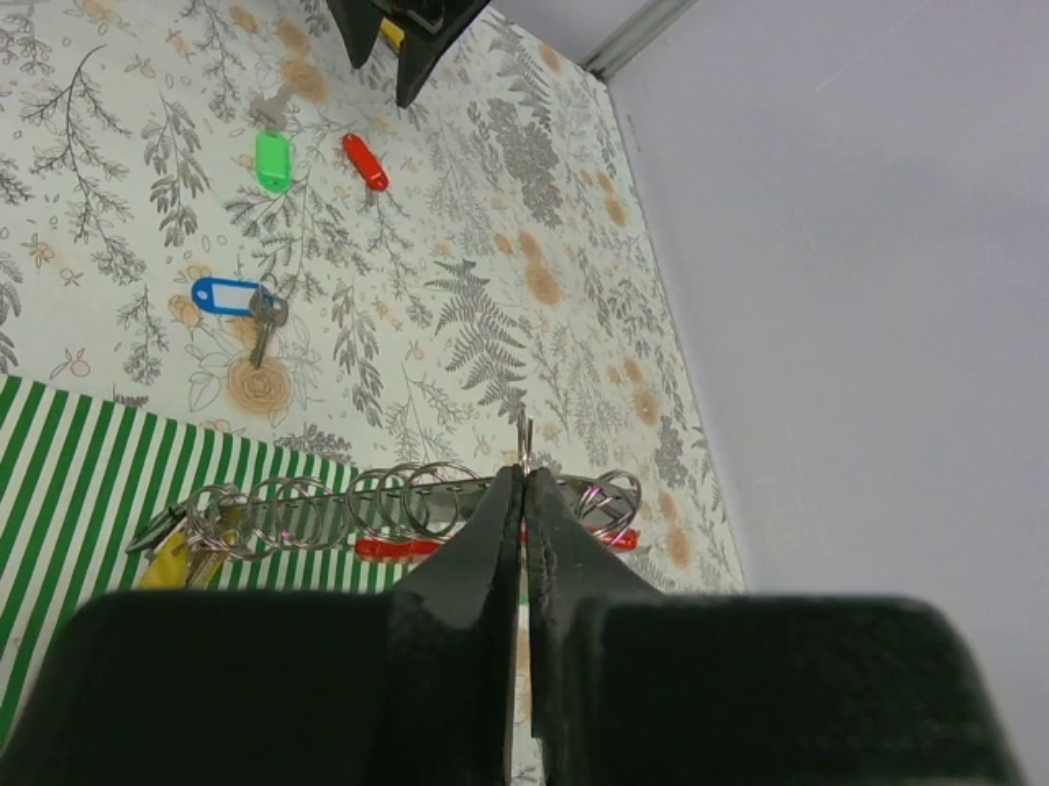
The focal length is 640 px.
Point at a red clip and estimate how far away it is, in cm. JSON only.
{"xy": [358, 154], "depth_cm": 49.4}
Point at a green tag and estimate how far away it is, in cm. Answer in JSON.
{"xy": [271, 146], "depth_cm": 43.9}
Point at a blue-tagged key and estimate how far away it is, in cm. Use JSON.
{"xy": [220, 295], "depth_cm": 38.0}
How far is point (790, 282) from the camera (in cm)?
72.3
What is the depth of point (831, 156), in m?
0.700
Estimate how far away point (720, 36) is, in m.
0.807
